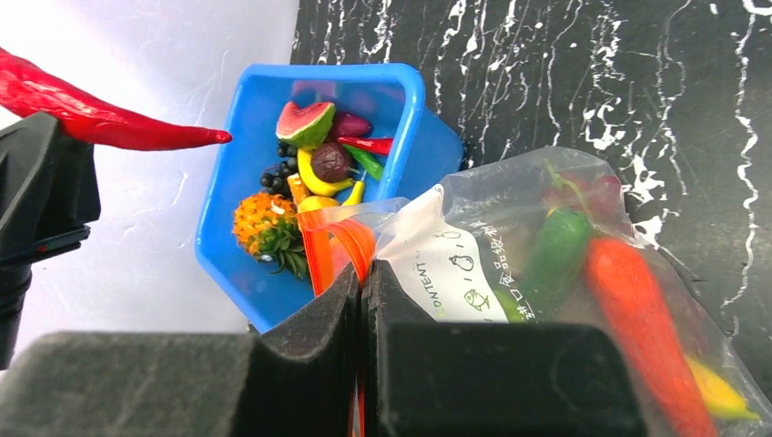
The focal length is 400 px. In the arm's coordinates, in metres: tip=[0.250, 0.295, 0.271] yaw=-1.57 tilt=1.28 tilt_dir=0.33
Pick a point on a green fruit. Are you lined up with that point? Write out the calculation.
Green fruit: at (304, 125)
Spot straight below the gripper: (597, 297)
Offset right in the picture ≈ -0.301 m
Offset up in the picture ≈ 0.239 m
Picture right, in the arm's axes = (cos(yaw), sin(yaw)) = (cos(-1.57), sin(-1.57)) = (0.001, -1.000)
Picture up, in the arm's axes = (-sin(yaw), cos(yaw)) = (1.000, 0.001)
Move = offset right × picture right + offset up × picture up = -0.301 × (0.001, -1.000) + 0.239 × (1.000, 0.001) = (0.239, 0.301) m
Target = tip + move = (0.250, 0.295) + (0.239, 0.301) = (0.489, 0.596) m
Length of the move = √(0.239² + 0.301²) = 0.384 m
Lined up (within 0.02 m)? 0.384 ≥ 0.02, so no
